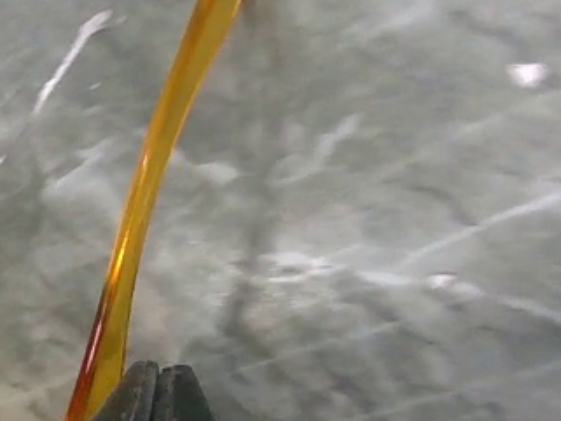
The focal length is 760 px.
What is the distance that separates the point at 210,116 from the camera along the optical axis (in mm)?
147

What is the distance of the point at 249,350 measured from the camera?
14.6 centimetres

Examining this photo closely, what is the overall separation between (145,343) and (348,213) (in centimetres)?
5.1

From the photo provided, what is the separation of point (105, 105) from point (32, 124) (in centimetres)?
2.0

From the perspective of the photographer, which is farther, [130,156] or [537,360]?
[130,156]

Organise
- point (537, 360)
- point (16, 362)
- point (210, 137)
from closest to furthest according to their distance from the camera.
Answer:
1. point (537, 360)
2. point (210, 137)
3. point (16, 362)

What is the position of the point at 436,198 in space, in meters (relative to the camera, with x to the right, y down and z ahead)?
(0.026, -0.002, 0.132)

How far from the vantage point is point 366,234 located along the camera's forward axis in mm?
137

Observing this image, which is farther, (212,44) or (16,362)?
(16,362)

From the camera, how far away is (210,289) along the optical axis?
149 mm

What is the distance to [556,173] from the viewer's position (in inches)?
4.92

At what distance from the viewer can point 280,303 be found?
0.470 ft

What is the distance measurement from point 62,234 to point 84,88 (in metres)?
0.032

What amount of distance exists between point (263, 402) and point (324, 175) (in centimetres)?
4.5

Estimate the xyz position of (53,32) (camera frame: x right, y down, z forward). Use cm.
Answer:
(-4.8, -3.7, 16.0)

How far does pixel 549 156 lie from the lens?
0.410ft

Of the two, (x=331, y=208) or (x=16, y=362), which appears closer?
(x=331, y=208)

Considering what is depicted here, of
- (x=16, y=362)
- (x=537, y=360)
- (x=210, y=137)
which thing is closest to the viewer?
(x=537, y=360)

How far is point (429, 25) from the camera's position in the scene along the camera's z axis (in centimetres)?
13.1

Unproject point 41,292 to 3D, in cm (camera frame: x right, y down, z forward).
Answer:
(-5.4, 1.8, 16.5)

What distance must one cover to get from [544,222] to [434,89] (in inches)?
1.10

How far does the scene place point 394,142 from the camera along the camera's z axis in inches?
5.27

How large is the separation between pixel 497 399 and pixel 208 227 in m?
0.061
